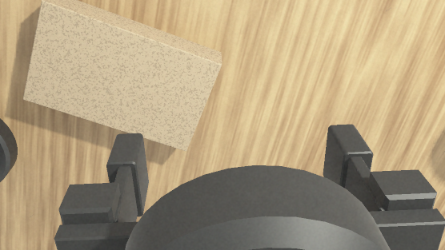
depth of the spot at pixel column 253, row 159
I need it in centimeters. about 42.7 cm
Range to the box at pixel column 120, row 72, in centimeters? about 34.5 cm
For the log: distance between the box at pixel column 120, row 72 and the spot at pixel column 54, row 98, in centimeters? about 6.3 cm
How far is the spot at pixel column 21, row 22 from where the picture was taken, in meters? about 0.356 m
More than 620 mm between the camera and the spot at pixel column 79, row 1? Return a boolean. false
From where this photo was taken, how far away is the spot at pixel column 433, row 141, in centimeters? about 42.2 cm
